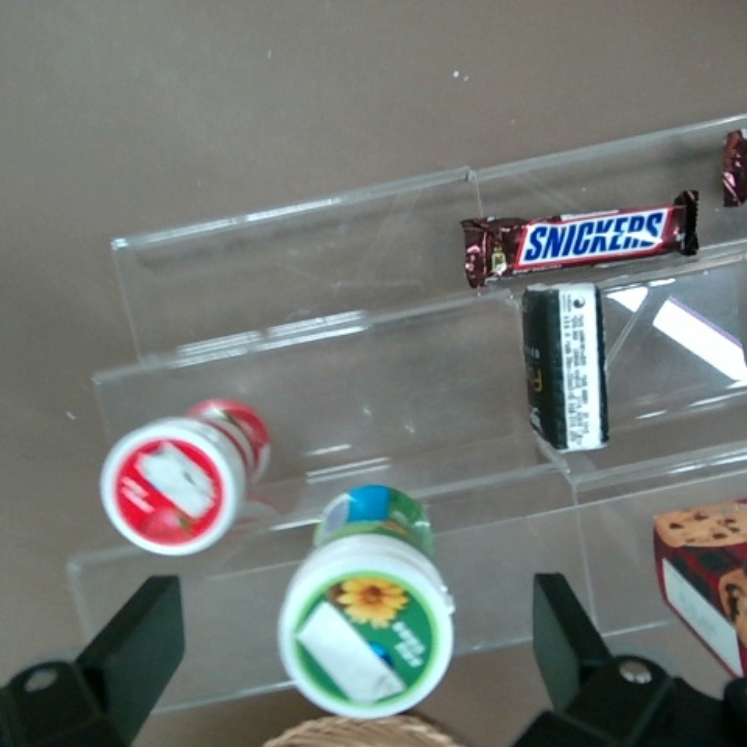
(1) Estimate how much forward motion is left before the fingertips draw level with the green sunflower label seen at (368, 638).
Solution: Still 0.024 m.
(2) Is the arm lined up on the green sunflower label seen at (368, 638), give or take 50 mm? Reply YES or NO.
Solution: YES
